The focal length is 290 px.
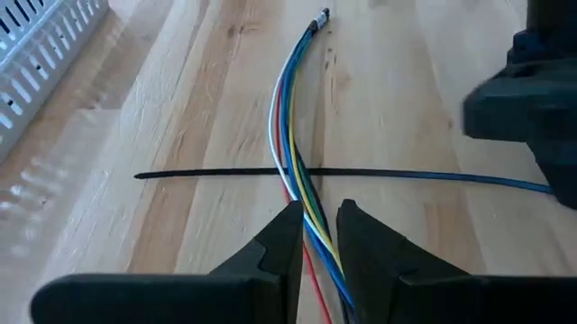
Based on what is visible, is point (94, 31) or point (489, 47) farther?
point (94, 31)

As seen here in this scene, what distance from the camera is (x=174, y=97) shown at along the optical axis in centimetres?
24.9

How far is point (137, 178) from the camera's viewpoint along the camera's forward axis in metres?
0.21

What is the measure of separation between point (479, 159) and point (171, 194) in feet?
0.68

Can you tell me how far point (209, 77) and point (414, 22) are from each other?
19.7 cm

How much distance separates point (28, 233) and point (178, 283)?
0.23 metres

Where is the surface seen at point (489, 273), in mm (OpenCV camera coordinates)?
(107, 59, 155)

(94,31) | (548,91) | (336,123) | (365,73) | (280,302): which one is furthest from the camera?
(94,31)

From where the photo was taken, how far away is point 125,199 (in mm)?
201

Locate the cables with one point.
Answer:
[289,135]

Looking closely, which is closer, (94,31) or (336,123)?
(336,123)

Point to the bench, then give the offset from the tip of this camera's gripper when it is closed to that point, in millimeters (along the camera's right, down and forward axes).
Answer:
(397, 108), offset (71, -61, 111)

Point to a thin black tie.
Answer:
[217,174]

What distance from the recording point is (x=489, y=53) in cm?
24.2

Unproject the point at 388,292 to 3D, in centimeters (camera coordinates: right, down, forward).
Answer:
(2.0, 2.6, 6.0)

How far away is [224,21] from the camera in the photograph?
11.93 inches

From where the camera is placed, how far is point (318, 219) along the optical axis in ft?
0.58

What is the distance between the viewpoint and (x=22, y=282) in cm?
17.6

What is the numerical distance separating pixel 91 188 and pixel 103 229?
0.120 feet

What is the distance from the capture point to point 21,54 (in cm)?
23.8
